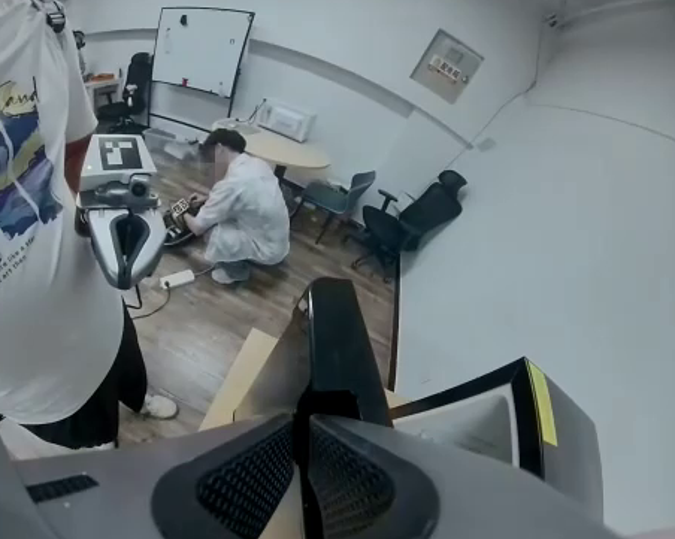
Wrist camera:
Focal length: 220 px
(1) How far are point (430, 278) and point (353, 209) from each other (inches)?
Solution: Around 49.3 in.
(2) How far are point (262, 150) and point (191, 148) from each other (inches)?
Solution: Around 62.0 in.
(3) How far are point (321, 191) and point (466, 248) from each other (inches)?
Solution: Around 53.6 in.
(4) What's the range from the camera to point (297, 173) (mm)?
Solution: Roughly 2533 mm.
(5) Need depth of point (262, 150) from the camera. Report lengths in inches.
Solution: Estimated at 57.7 in.
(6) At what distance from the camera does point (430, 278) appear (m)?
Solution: About 1.886 m from the camera.
